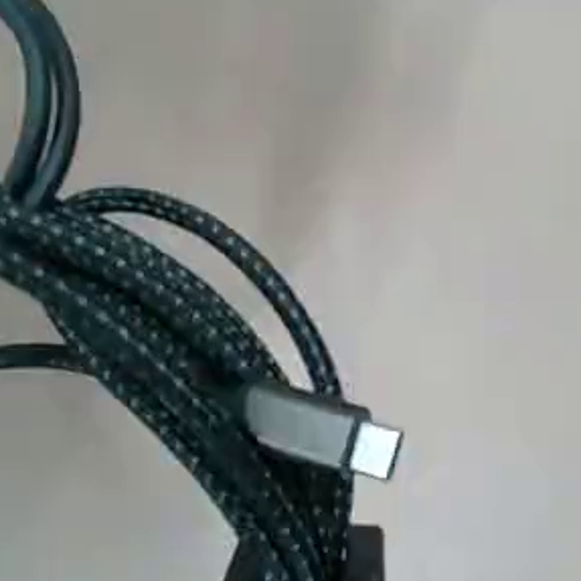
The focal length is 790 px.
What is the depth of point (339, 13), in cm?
28.7
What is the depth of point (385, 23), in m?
0.288
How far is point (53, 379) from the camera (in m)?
0.317
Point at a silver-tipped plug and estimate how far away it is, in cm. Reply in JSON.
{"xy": [324, 424], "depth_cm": 12.0}
